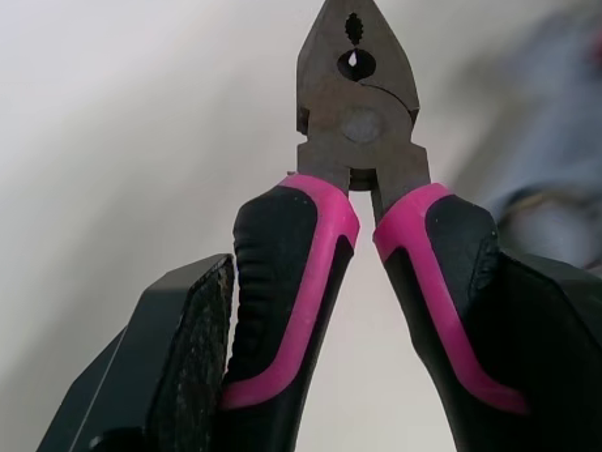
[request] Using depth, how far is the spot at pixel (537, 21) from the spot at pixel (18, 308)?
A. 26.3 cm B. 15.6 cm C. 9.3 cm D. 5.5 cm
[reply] A
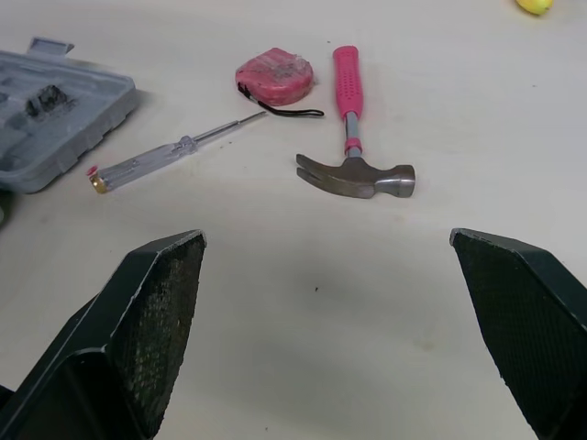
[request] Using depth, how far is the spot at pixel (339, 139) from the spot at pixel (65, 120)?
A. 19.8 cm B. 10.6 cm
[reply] A
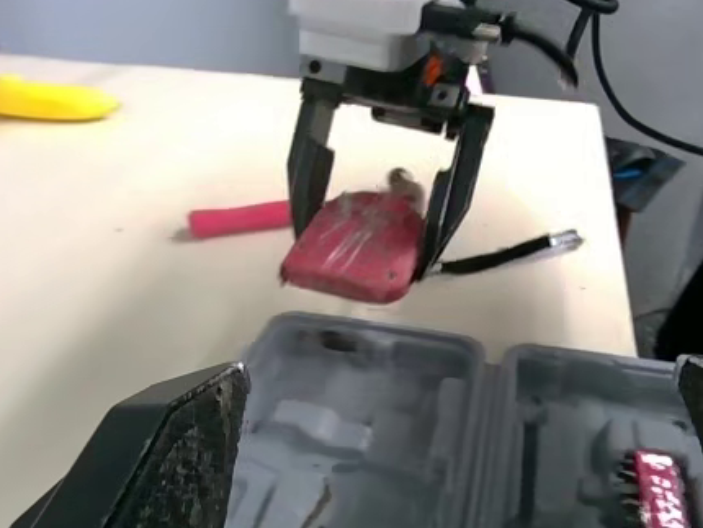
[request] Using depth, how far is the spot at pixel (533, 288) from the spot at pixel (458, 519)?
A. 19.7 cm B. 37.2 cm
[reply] A
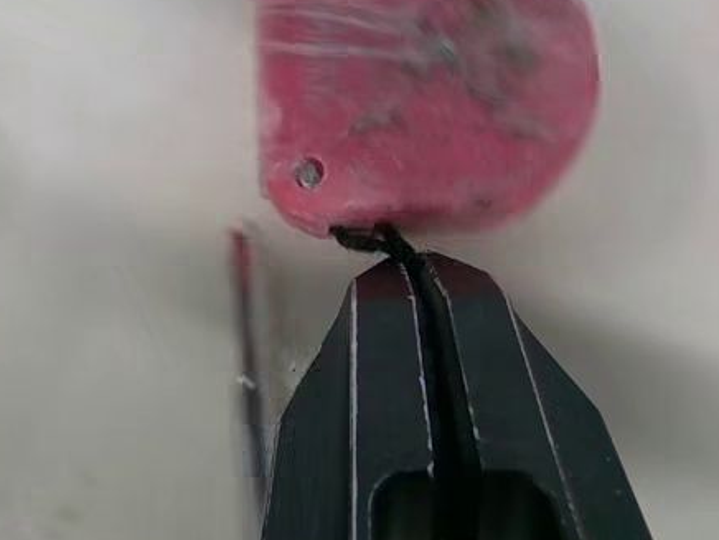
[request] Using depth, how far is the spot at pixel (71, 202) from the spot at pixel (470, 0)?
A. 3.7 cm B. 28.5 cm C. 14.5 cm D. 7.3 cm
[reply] D
